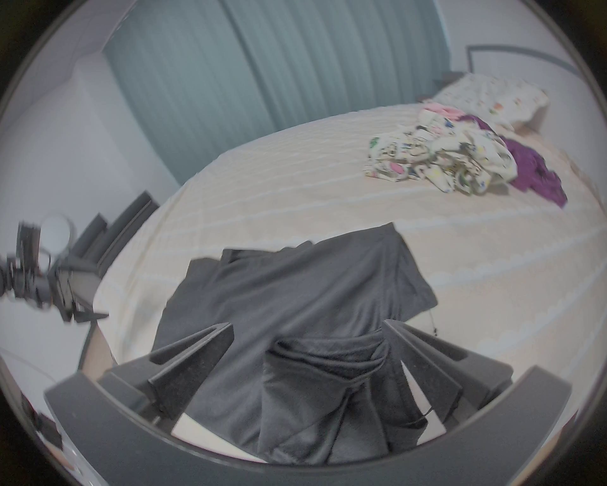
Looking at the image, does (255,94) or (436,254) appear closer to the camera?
(436,254)

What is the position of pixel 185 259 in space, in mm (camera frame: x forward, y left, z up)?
(303, 251, -34)

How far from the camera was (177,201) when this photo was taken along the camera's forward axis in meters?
0.68

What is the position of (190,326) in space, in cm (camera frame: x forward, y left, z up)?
(16.8, 14.2, -10.4)

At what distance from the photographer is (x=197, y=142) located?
1.48 m

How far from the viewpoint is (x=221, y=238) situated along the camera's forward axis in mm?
307

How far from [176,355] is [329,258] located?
159mm

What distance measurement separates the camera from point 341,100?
1.06 meters

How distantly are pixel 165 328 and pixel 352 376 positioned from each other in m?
0.25

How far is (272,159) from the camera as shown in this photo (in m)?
0.56

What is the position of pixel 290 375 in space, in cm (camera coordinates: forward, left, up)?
(11.2, 1.0, -10.8)

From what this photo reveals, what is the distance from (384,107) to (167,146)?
2364 mm

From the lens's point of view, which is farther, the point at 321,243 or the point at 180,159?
the point at 180,159

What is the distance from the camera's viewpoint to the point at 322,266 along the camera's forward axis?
0.18 metres

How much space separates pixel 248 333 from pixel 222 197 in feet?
1.42

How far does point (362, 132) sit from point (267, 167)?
14.07 inches

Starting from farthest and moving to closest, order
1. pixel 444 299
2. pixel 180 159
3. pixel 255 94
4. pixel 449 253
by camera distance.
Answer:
pixel 180 159 → pixel 255 94 → pixel 449 253 → pixel 444 299

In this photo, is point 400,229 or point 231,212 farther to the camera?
point 231,212

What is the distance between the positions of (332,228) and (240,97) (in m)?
1.67

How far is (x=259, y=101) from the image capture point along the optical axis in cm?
113.8

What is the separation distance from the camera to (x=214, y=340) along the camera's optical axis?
0.07m

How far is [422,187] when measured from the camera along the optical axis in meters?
0.23

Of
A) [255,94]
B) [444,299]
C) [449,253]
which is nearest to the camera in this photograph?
[444,299]
